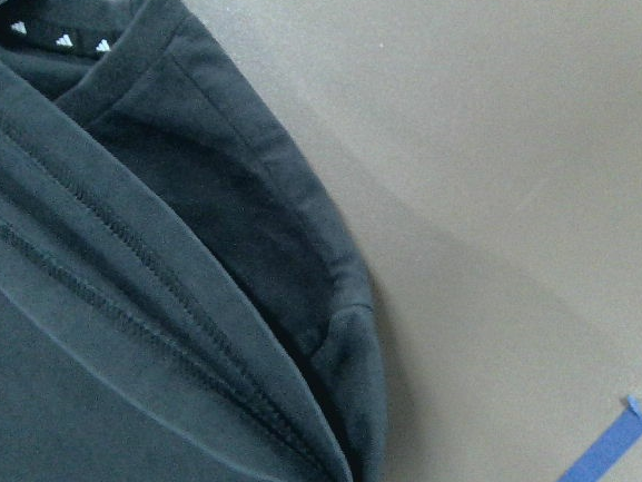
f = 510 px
Between pixel (462, 179) and pixel (298, 382), which is further from where the shot was taken?
pixel (462, 179)
camera to pixel (15, 371) distance pls
Answer in centimetres. Number only.
21
Pixel (244, 324) to pixel (169, 226), how far in centimetres? Number only.
5
How far away from the viewer does pixel (105, 358) sit in centimetres? Number only.
19
